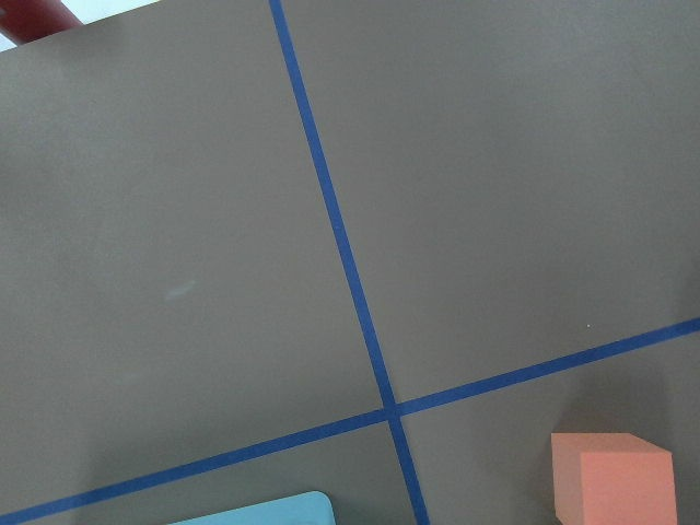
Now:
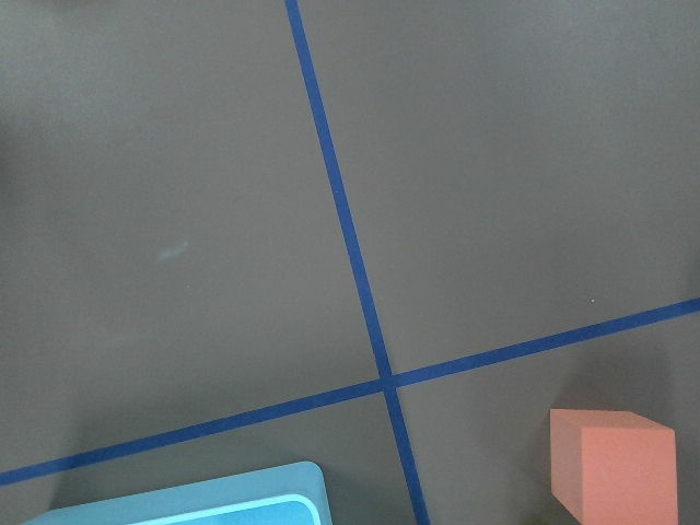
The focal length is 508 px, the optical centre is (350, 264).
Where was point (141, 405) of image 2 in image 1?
[153, 440]
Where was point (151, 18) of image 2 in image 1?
[154, 67]
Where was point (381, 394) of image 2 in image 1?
[385, 423]
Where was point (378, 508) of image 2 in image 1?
out of view
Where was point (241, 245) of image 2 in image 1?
[245, 282]
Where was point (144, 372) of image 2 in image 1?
[156, 408]
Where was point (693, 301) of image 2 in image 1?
[687, 323]
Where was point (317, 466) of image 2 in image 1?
[326, 496]
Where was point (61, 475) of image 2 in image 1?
[77, 511]
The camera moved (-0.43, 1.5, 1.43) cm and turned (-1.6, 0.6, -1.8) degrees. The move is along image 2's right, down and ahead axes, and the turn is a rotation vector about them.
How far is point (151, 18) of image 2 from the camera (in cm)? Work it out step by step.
Match in image 1: (154, 67)
Lens distortion: small
With the camera's turn undone = (154, 67) rotated by (1.6, -0.6, 1.8) degrees = (152, 43)
Shift in y = 43 - 18 = 25 px
Pixels from centre = 43 - 264 = -221 px
Depth = (focal length × move down - pixels from centre × move ahead) / shift = (508 × 1.5 - (-221) × 1.43) / 25 = (762 - (-316.03)) / 25 = 1078.03 / 25 = 43.1 cm
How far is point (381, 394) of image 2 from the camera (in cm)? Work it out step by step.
Match in image 1: (385, 423)
Lens distortion: small
With the camera's turn undone = (385, 423) rotated by (1.6, -0.6, 1.8) degrees = (375, 408)
Shift in y = 408 - 394 = 14 px
Pixels from centre = 408 - 264 = 144 px
Depth = (focal length × move down - pixels from centre × move ahead) / shift = (508 × 1.5 - 144 × 1.43) / 14 = (762 - 205.92) / 14 = 556.08 / 14 = 39.7 cm
